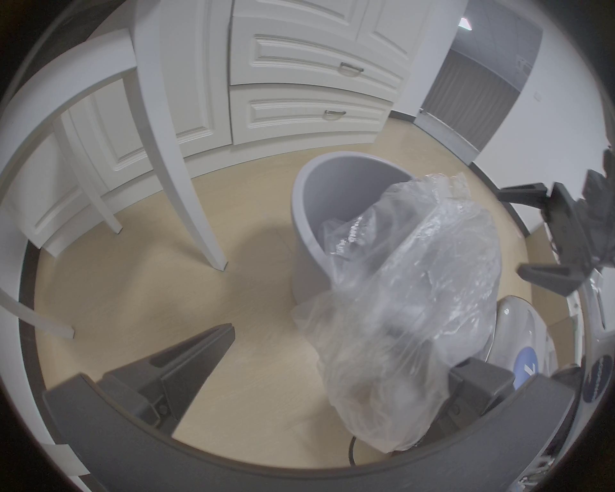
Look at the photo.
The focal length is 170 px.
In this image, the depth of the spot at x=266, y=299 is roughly 31.8 centimeters.
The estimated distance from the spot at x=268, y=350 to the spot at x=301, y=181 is 28.5 centimeters.
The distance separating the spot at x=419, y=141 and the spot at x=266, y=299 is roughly 178.0 centimeters.
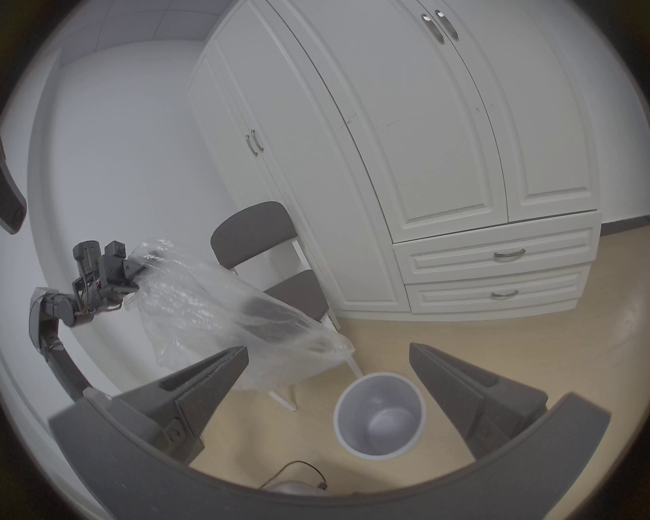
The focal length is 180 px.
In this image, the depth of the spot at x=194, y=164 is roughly 80.5 centimeters.
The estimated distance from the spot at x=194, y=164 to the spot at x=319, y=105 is 82.9 centimeters.
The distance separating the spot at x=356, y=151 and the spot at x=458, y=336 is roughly 82.1 centimeters.
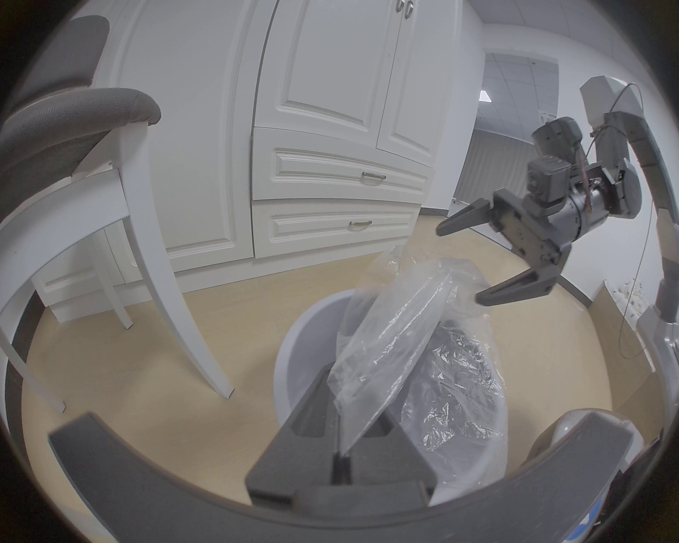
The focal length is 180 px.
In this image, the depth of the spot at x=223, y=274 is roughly 51.0 centimeters.
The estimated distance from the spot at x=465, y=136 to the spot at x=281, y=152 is 241.6 centimeters.
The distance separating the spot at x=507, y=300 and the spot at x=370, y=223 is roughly 63.9 centimeters.
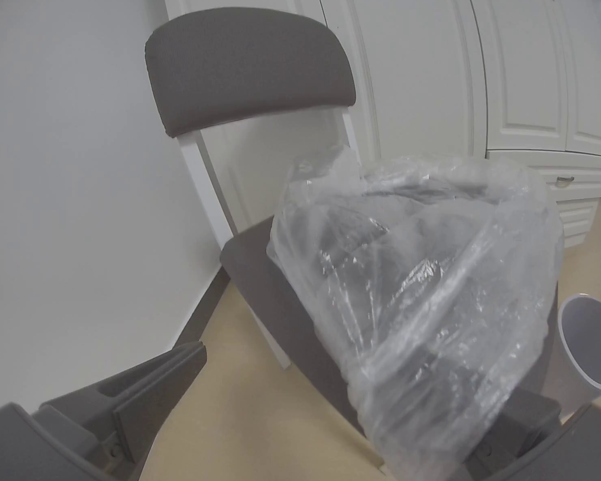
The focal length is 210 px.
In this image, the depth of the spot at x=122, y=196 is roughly 47.7 centimeters.
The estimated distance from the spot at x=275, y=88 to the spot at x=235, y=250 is 26.4 centimeters.
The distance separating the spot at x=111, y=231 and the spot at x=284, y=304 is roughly 56.2 centimeters.
